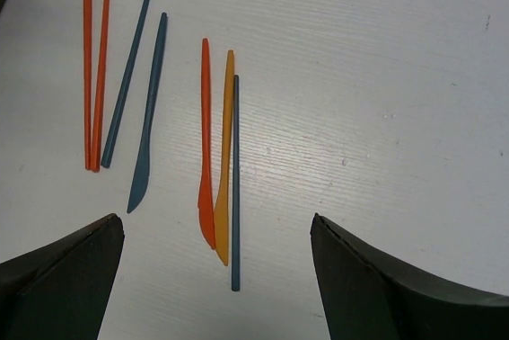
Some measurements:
<question>How much do the fingers need to go left or right to get in line with the orange stick at pixel (100, 92) (centimetres)?</question>
<answer>left: 11.7</answer>
<question>How far must the jaws travel forward to reach the level of the dark blue stick at pixel (139, 183) (centimetres)? Just the number.</question>
<answer>11.9</answer>
<question>In this picture, the dark blue stick at pixel (139, 183) is left of the gripper or right?</question>
<answer>left</answer>
<question>how far do the fingers have to go forward to get to the orange stick at pixel (100, 92)
Use centimetres. Just the number.</question>
<answer>19.2</answer>
